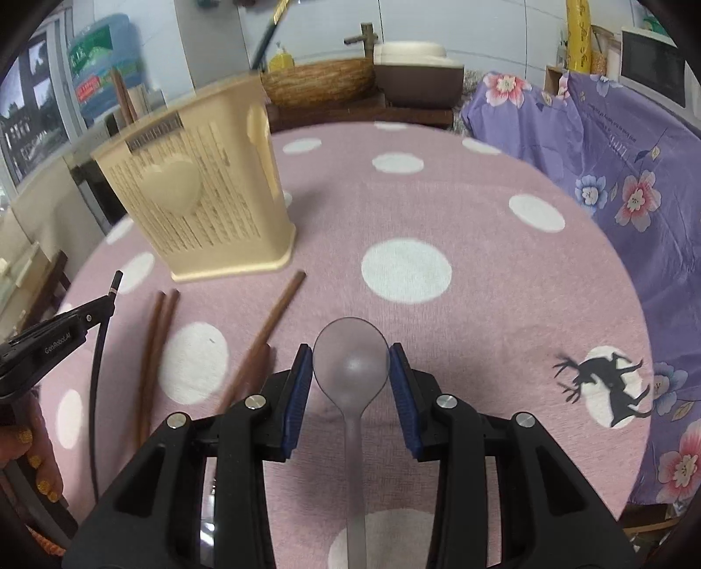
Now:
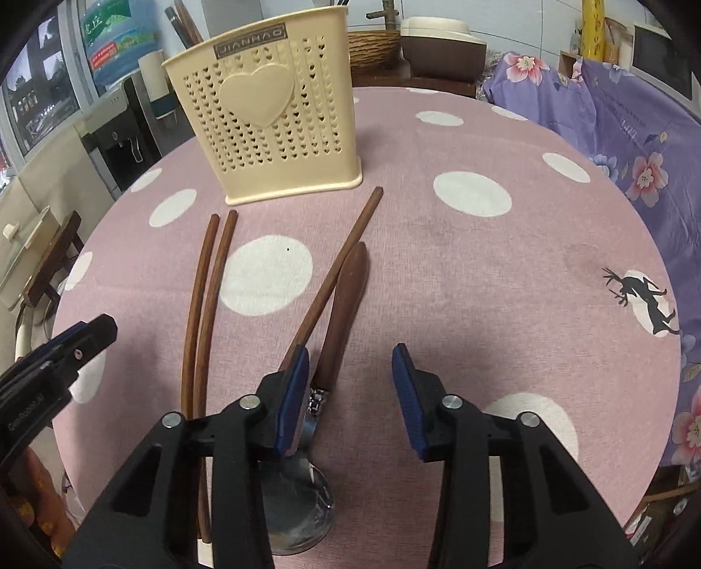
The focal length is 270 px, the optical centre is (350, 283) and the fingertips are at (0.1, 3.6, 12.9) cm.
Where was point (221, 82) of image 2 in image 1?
[139, 174]
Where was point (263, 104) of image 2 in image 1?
[179, 194]
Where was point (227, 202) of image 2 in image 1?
[173, 278]
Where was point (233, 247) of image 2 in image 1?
[171, 331]
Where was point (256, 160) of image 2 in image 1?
[187, 244]
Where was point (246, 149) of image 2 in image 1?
[176, 234]
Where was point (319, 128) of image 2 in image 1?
[234, 215]
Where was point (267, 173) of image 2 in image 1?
[199, 255]
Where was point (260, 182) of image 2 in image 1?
[196, 262]
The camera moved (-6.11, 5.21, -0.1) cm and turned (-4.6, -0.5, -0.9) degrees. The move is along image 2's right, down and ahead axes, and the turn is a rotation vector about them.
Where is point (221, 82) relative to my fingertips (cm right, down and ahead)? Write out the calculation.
In image 1: (139, 174)
Lens distortion: too large to triangulate
Depth by eye: about 14.0 cm
Right of the camera: about -9.5 cm
Down from the camera: about -14.8 cm
Offset = (right, down, depth) - fingertips = (-9.5, -14.8, 14.0) - (0.1, 3.6, 12.9) = (-9.6, -18.4, 1.1) cm
Is that point where the fingertips would close? no
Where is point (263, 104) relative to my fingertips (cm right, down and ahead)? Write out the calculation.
In image 1: (179, 194)
Lens distortion: too large to triangulate
Depth by eye: about 15.9 cm
Right of the camera: about -6.4 cm
Down from the camera: about -13.1 cm
Offset = (right, down, depth) - fingertips = (-6.4, -13.1, 15.9) - (0.1, 3.6, 12.9) = (-6.5, -16.7, 3.0) cm
Is that point where the fingertips would close? no
